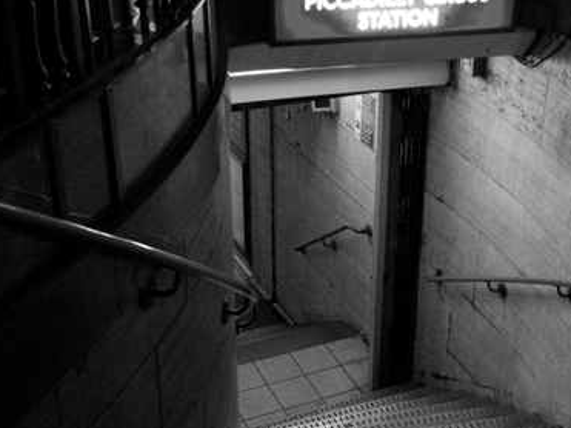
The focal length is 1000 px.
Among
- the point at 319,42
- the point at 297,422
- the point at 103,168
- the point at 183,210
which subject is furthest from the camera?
the point at 297,422

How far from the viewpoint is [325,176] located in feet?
35.2

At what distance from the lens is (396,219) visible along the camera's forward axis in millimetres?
9205

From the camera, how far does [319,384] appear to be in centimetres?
1019

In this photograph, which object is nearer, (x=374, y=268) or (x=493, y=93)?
(x=493, y=93)

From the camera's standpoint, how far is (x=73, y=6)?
3.36 metres

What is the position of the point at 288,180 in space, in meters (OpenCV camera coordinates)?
(0.05, -0.38, 11.76)

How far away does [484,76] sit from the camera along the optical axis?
7.83 m

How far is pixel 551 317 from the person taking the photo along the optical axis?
705cm

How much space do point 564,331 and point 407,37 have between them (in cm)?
232

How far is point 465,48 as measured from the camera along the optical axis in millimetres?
6904

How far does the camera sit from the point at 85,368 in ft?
11.2

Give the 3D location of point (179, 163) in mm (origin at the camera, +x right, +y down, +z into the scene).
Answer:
(-405, -191, 3977)

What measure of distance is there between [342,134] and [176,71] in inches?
245

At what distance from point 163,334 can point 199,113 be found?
38.3 inches

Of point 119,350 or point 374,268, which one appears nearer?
point 119,350

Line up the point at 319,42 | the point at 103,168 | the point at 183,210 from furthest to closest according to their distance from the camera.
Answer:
the point at 319,42, the point at 183,210, the point at 103,168

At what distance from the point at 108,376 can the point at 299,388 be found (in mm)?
6657

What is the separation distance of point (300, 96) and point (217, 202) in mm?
2919

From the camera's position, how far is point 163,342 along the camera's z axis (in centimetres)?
407

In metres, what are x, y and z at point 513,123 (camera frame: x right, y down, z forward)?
(1.73, -0.69, 7.49)

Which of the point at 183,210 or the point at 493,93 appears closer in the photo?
the point at 183,210

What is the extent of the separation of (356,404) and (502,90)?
10.8 feet
